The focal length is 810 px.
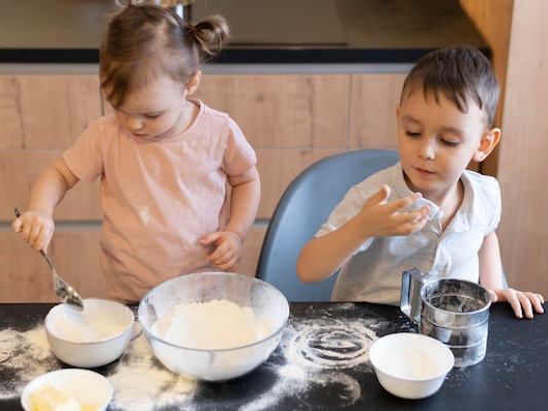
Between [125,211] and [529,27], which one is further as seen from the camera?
[529,27]

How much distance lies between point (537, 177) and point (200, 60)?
1.21m

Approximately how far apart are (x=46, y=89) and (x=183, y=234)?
95 centimetres

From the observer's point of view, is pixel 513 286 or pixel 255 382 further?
pixel 513 286

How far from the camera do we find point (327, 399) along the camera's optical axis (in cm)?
105

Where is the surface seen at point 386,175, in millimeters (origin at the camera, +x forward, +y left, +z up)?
(1384, -193, 51)

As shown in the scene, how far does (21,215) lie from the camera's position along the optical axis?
1257 mm

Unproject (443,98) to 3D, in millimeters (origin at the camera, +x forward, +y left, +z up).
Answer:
(1202, -252, 158)

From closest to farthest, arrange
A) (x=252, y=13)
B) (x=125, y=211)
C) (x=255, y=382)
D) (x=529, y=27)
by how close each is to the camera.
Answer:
(x=255, y=382), (x=125, y=211), (x=529, y=27), (x=252, y=13)

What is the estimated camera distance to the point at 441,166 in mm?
1223

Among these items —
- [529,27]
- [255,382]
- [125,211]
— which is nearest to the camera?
[255,382]

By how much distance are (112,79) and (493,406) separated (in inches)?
29.9

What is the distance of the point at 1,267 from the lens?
2.44 m

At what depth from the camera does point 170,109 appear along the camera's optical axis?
1367mm

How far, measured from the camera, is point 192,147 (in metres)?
1.48

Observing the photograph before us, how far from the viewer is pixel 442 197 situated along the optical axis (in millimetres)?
1373

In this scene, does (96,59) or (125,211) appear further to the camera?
(96,59)

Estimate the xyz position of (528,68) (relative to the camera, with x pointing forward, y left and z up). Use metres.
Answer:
(2.15, -0.68, 0.36)

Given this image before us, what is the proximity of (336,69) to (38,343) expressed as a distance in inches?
53.1

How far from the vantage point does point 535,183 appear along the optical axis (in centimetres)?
225

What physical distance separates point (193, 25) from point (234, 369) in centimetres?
65

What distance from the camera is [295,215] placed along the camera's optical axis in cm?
161

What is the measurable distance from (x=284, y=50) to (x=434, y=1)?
69 centimetres
